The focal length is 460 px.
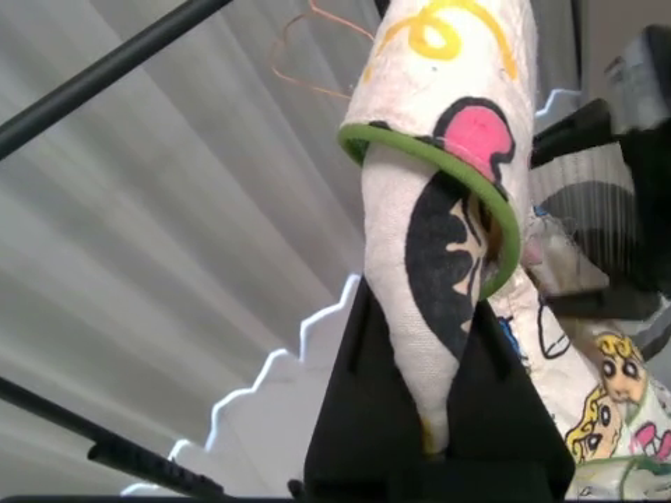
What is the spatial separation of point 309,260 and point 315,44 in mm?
656

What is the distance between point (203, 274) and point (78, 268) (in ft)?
1.009

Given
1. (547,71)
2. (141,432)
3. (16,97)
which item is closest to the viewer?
(16,97)

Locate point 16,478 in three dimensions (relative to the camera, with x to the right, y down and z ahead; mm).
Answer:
(-845, 605, 1266)

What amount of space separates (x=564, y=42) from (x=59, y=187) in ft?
5.714

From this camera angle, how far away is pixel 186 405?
4.882 feet

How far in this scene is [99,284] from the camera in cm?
119.1

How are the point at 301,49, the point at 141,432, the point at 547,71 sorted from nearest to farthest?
the point at 301,49 → the point at 141,432 → the point at 547,71

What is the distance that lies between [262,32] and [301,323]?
3.057 feet

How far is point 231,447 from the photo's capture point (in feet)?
4.863

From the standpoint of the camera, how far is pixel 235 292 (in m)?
1.411

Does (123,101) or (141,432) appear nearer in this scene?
(123,101)

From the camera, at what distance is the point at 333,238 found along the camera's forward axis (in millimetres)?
1527

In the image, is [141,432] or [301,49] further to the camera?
[141,432]

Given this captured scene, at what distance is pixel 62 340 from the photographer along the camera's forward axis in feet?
3.909

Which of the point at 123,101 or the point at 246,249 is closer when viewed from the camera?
the point at 123,101

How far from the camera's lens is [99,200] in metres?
1.111

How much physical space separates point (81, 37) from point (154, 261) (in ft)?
1.788

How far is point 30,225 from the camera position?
1.054m

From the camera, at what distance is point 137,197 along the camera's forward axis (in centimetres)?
115.2

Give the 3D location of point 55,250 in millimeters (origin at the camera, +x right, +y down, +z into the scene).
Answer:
(-647, -1, 1102)

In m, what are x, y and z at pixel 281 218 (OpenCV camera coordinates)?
(-0.158, -0.098, 1.389)

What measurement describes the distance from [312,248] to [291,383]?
0.461 m
